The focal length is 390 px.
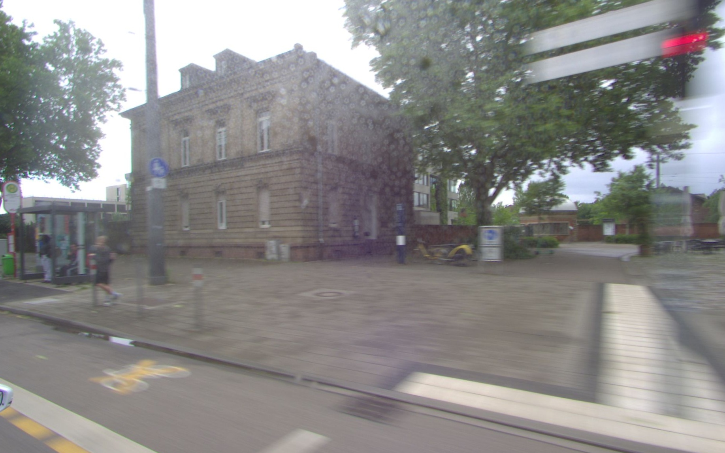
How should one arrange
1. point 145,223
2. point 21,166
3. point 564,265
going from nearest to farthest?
point 564,265
point 145,223
point 21,166

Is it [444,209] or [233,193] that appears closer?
[233,193]

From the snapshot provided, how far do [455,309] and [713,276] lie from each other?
11.8 metres

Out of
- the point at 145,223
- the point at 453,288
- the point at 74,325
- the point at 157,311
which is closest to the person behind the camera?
the point at 74,325

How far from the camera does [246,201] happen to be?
21.0 meters

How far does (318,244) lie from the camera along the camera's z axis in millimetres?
19744

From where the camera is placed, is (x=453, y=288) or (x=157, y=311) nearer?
(x=157, y=311)

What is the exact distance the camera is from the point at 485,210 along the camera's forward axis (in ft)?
82.1

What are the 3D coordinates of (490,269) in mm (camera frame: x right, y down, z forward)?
(5532, 1777, 16837)

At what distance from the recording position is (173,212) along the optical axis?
24.7 m

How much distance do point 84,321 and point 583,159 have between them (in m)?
29.9

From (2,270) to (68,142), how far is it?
1700 centimetres

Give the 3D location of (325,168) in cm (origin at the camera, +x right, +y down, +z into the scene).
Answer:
(-196, -294, 2057)

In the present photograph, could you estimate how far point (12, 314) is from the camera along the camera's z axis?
843 centimetres

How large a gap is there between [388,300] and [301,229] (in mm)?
10510

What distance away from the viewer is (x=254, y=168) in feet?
68.1

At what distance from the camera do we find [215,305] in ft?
28.2

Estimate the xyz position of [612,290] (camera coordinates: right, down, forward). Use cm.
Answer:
(689, 169, 1076)

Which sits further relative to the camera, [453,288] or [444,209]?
[444,209]

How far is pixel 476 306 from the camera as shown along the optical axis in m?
8.38

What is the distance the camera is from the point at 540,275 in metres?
14.4

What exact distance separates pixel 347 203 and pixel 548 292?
13.6 metres

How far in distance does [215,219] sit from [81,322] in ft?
52.7
